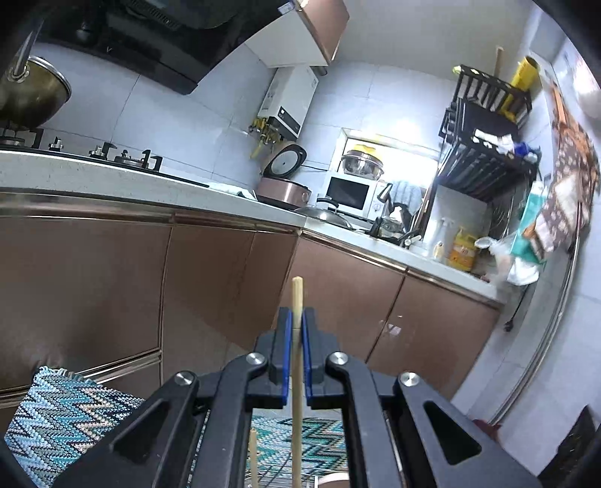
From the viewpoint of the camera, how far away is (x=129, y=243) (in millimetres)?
317

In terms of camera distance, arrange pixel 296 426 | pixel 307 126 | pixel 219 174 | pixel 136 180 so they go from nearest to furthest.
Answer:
pixel 296 426
pixel 136 180
pixel 219 174
pixel 307 126

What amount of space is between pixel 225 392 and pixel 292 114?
1.497 metres

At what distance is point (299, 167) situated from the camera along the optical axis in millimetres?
1516

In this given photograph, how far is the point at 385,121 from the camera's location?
1.302 meters

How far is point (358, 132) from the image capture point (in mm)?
1381

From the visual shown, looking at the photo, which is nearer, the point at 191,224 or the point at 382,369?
the point at 191,224

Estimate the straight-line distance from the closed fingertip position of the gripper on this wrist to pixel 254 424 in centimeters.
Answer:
30.3

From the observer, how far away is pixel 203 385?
66 mm

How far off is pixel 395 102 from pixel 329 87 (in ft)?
1.693

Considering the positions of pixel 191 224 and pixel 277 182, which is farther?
pixel 277 182

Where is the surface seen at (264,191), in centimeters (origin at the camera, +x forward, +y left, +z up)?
(131.5, 19.4, 36.0)

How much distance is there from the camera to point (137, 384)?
38.3 centimetres

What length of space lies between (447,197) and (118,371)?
163.1cm

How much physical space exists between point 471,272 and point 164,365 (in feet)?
4.640

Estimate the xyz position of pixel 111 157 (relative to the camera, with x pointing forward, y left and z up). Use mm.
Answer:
(449, 522, 270)

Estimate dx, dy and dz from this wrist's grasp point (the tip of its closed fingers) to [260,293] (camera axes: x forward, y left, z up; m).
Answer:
(0.692, 0.132, -0.113)

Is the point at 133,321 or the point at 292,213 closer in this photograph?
the point at 133,321

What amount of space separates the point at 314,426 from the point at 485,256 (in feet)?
3.712

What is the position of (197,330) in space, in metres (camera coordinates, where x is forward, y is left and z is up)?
(0.560, 0.271, -0.212)

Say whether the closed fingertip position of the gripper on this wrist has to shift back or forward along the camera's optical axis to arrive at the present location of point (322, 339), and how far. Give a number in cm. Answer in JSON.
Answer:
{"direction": "back", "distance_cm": 3.6}

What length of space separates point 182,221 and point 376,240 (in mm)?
657

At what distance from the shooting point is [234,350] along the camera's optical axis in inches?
30.81

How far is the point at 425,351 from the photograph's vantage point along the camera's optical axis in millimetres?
739

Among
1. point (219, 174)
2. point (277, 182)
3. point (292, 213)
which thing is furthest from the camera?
point (277, 182)

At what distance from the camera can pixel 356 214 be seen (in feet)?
4.398

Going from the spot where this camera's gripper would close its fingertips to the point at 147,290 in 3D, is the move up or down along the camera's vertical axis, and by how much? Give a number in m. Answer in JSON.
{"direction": "down", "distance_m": 0.039}
